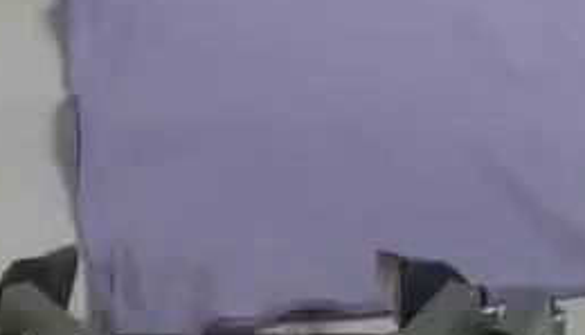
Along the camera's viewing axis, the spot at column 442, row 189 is 12.4 inches out.
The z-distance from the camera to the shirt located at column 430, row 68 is 15.3 inches.
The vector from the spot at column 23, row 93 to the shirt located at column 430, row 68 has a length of 8.0 inches.
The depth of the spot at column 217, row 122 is 12.3 inches.
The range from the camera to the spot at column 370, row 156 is 12.6 inches.
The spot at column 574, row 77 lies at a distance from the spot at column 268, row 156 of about 7.9 inches.
